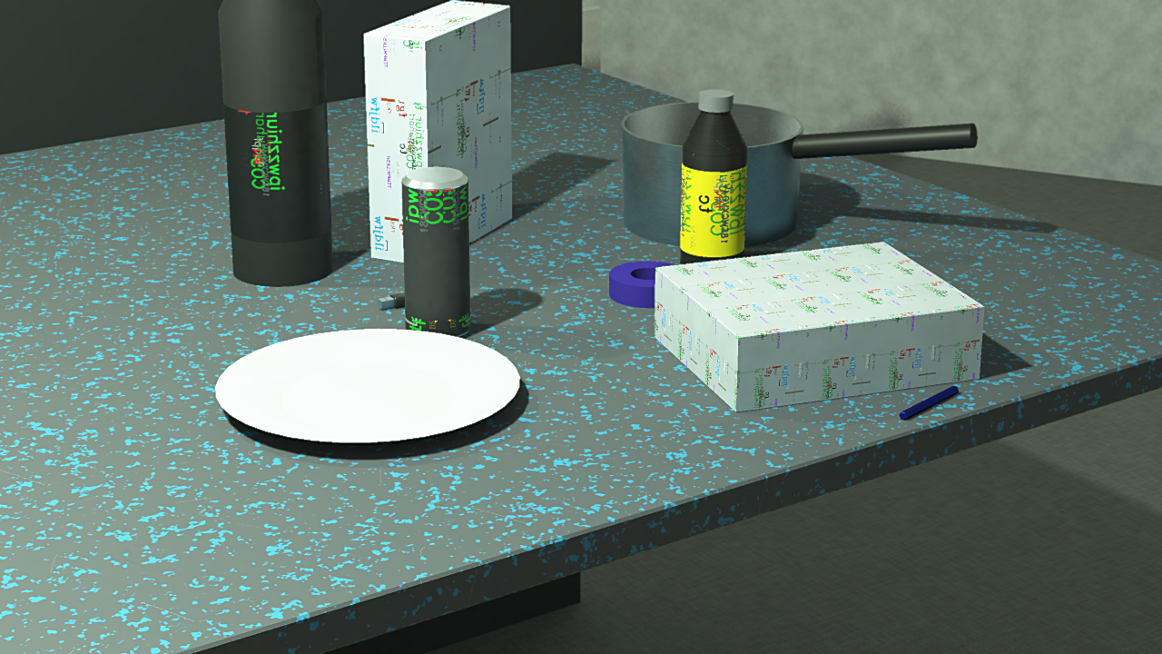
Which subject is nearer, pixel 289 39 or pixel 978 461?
pixel 289 39

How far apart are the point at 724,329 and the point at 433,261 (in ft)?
0.832

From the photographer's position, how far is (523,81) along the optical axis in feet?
8.327

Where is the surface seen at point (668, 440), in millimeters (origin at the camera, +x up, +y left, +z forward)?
(-82, -63, 1531)

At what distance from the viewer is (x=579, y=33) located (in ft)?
8.583

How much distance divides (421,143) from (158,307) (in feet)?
0.878

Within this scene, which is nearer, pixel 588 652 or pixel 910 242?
pixel 910 242

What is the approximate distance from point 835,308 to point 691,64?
3.566m

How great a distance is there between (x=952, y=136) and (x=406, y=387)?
0.571m

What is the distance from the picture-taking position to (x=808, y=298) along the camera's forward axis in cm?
163.8

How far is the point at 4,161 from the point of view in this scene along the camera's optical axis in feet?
7.246

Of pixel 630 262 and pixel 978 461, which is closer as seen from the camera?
pixel 630 262

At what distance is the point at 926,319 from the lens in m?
1.609

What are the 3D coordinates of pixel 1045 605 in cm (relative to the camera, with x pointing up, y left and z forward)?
(-37.8, -63.1, 288.8)

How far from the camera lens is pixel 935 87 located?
16.068 ft

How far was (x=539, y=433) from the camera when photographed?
154.3 cm

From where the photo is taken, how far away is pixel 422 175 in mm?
1688
